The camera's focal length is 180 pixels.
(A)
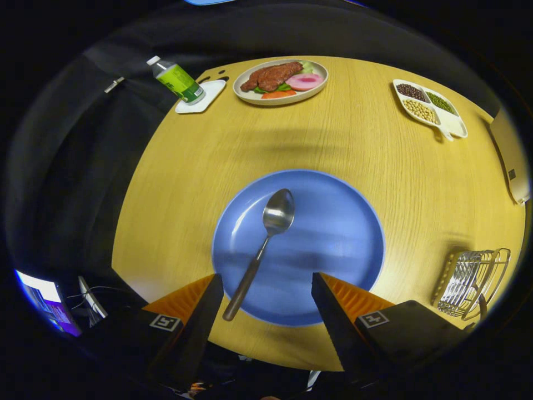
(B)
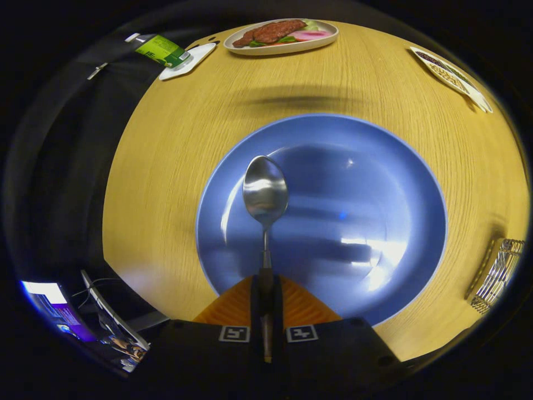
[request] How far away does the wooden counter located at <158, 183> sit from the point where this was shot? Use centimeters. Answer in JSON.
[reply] {"answer_cm": 21.6}
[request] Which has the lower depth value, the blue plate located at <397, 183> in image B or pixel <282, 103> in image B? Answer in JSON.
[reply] {"answer": "blue plate located at <397, 183> in image B"}
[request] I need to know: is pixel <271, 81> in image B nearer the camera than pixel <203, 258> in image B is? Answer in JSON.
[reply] {"answer": false}
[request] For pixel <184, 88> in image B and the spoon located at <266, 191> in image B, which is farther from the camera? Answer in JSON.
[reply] {"answer": "pixel <184, 88> in image B"}
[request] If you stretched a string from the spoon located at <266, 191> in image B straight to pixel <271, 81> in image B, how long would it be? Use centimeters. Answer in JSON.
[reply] {"answer_cm": 16.5}
